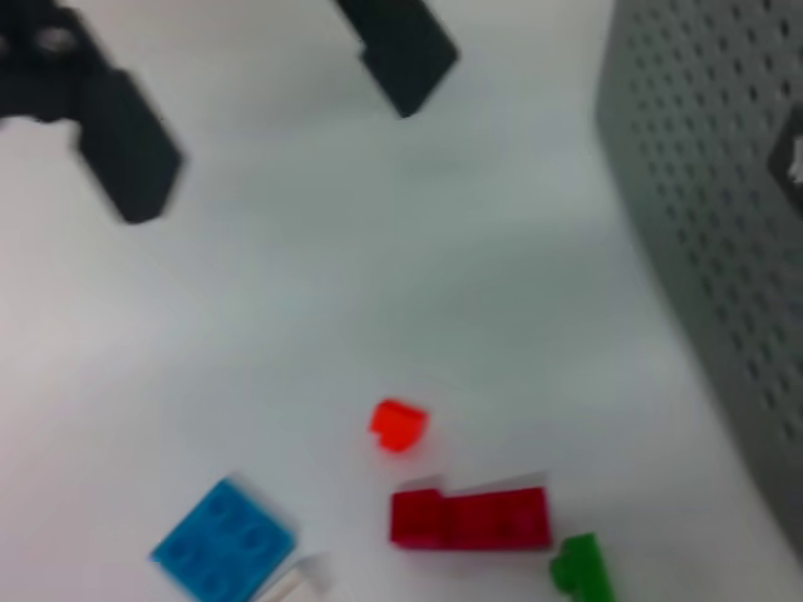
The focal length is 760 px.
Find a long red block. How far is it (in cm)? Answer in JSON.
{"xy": [506, 519], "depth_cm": 23.5}
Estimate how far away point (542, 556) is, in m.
0.24
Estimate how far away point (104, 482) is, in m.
0.26
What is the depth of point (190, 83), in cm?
35.9
